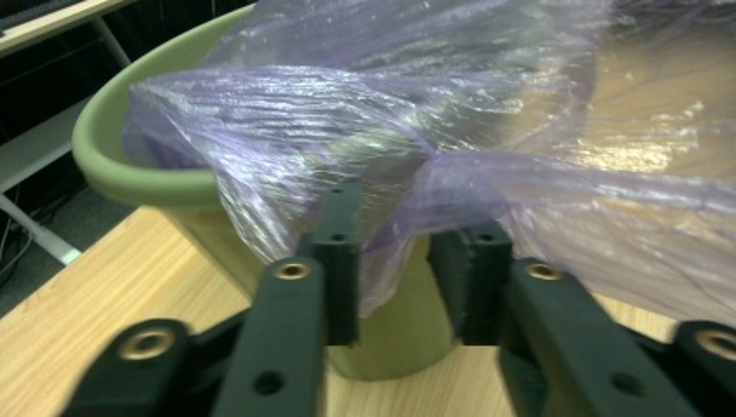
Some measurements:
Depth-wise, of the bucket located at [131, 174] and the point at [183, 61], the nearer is the bucket located at [131, 174].
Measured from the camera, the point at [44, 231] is 61.8 inches away.
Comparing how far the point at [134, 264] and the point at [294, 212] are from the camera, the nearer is the point at [294, 212].
